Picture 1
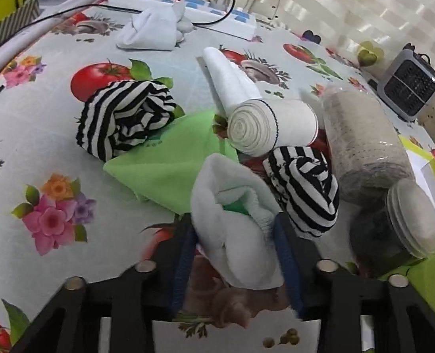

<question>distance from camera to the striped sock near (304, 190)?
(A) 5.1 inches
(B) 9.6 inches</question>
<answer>A</answer>
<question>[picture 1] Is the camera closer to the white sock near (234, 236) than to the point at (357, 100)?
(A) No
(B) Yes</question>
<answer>B</answer>
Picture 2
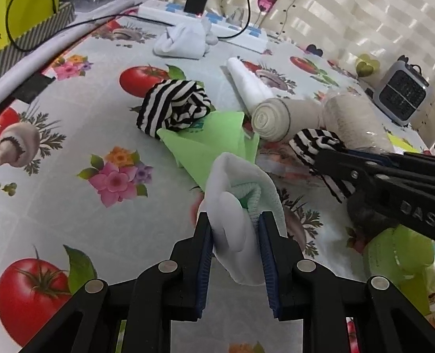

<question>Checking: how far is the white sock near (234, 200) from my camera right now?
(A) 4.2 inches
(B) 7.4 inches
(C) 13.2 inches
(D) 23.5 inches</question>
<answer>A</answer>
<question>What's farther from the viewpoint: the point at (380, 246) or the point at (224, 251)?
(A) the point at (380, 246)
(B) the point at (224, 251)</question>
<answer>A</answer>
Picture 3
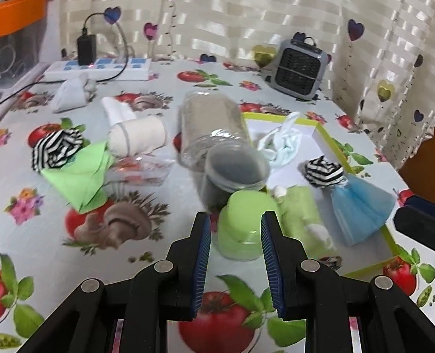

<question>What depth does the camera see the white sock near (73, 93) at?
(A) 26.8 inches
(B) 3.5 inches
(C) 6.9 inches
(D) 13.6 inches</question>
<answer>D</answer>
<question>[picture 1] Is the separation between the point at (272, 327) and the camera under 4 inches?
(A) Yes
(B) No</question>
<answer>B</answer>
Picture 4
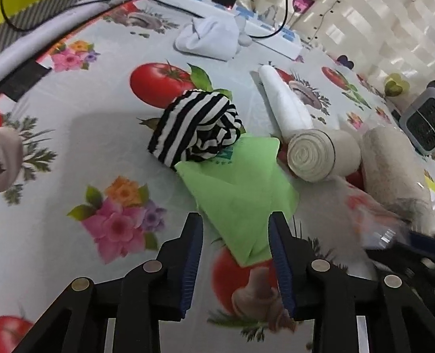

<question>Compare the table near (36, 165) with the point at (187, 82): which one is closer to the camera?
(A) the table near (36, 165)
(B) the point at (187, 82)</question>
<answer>A</answer>
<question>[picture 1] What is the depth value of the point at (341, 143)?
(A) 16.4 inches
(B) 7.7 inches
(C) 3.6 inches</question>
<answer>B</answer>
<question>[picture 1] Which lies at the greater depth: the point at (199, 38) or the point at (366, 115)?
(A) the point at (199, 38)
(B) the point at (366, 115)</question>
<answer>A</answer>
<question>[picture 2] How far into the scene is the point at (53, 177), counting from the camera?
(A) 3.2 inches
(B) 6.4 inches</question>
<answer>B</answer>
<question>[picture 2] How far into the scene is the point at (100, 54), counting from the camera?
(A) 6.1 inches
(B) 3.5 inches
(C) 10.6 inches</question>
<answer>C</answer>
